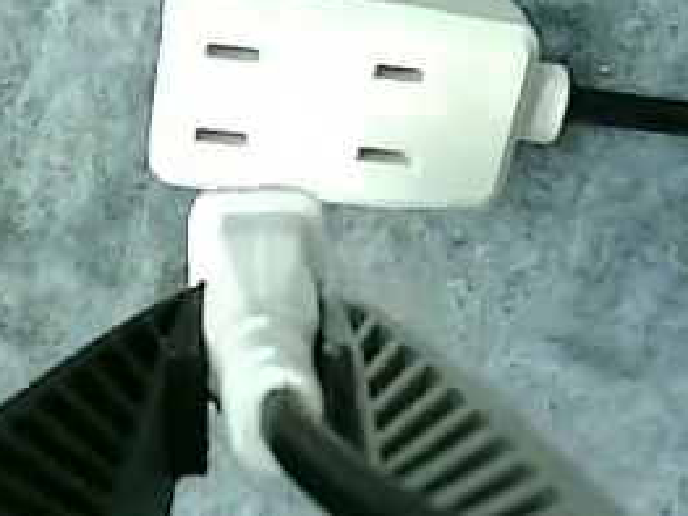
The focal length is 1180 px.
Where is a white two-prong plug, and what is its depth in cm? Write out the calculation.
Position in the image: (257, 276)
Edges: (205, 333), (315, 333)
Apparent span = 315 - 205 = 110 px
Real span ≈ 1.2 cm
Distance from the camera = focal length × real span / apparent span = 1180 × 1.2 / 110 = 12.9 cm
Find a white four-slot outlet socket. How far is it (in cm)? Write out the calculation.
Position in the image: (346, 79)
Edges: (157, 60), (565, 105)
Apparent span = √((565 - 157)² + (105 - 60)²) = 410 px
Real span ≈ 5.8 cm
Distance from the camera = focal length × real span / apparent span = 1180 × 5.8 / 410 = 16.7 cm
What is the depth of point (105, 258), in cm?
18.9
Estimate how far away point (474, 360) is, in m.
0.195
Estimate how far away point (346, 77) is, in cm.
15.3
